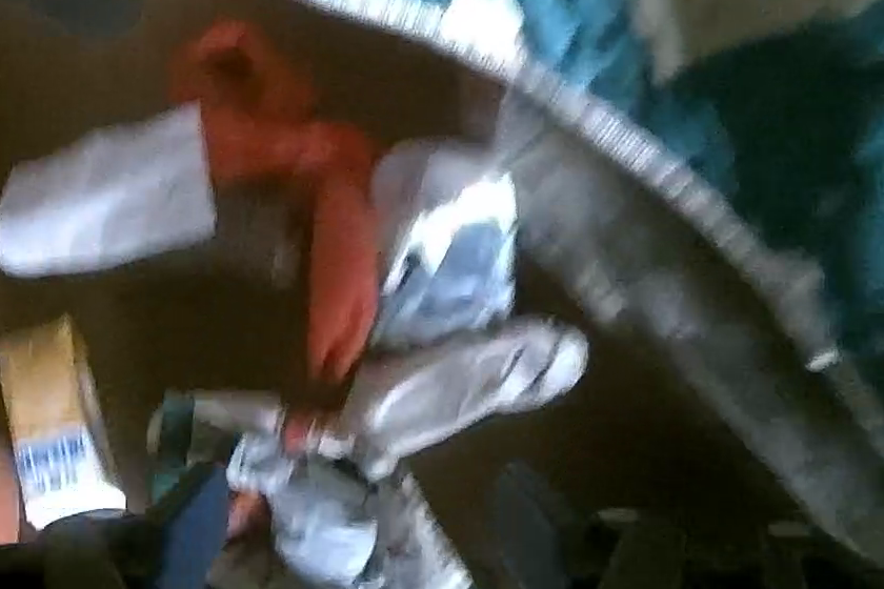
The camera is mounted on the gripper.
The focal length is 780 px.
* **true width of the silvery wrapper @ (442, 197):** 7 centimeters
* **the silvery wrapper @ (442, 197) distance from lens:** 36 centimeters
